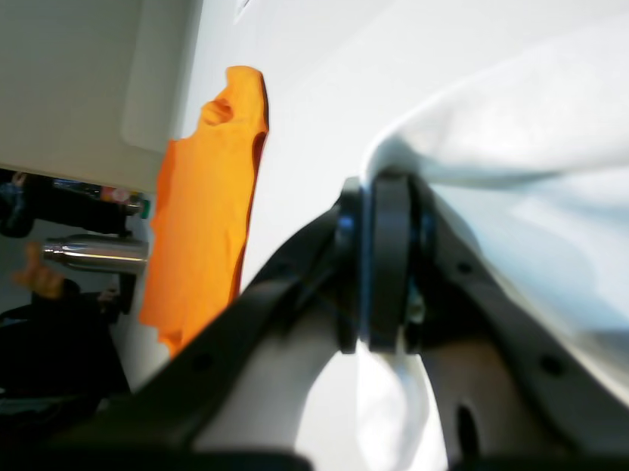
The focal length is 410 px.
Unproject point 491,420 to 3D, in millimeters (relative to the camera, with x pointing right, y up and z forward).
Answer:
(30, -32, 66)

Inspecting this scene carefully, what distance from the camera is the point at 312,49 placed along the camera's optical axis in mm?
354

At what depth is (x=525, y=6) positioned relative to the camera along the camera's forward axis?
162mm

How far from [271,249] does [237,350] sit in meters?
0.301

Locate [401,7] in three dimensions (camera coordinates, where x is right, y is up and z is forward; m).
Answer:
(0.054, 0.142, 0.247)

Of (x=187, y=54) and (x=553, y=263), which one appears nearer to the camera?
(x=553, y=263)

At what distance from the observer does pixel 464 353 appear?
76 mm

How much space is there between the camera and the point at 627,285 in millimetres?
110

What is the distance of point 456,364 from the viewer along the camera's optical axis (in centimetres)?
8.0

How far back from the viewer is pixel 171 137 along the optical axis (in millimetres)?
884

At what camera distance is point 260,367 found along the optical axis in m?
0.069

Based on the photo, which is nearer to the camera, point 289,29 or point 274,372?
point 274,372

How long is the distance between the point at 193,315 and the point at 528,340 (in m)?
0.509

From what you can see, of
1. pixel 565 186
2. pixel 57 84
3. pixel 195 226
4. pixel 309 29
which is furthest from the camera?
pixel 57 84

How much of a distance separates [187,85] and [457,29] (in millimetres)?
698

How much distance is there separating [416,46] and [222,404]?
0.225 m

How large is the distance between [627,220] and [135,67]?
0.916 metres

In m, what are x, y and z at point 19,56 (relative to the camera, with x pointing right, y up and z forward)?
(-0.495, 0.306, 0.784)

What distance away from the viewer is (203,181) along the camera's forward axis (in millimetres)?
578

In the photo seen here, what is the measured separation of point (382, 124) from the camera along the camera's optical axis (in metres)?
0.248

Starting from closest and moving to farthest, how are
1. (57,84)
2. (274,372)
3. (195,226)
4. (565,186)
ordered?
(274,372) → (565,186) → (195,226) → (57,84)

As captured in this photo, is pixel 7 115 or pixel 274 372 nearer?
pixel 274 372

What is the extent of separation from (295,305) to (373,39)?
24.3cm
